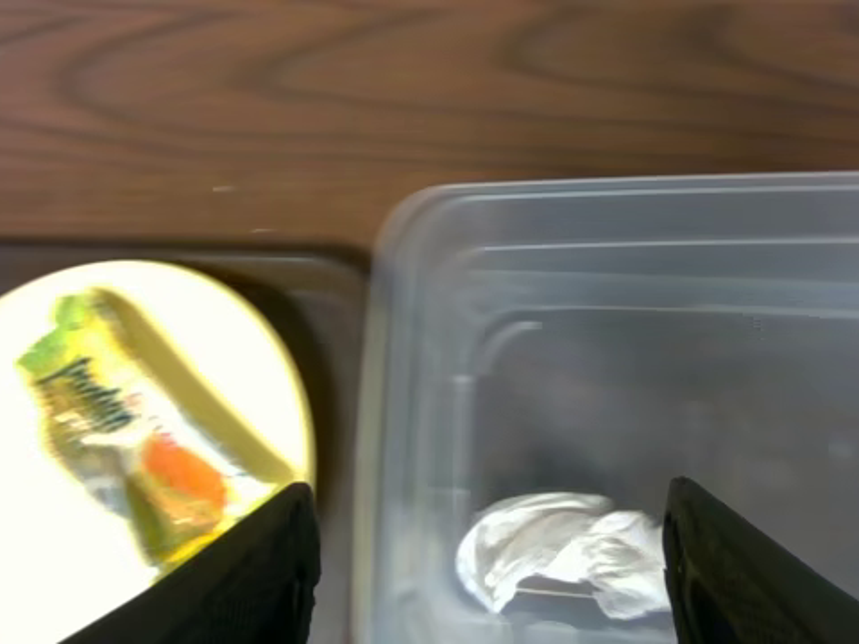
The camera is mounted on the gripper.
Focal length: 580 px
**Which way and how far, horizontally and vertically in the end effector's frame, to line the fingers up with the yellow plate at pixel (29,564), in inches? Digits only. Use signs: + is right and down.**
-7.3, 4.7

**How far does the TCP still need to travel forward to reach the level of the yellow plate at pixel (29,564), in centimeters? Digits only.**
10.0

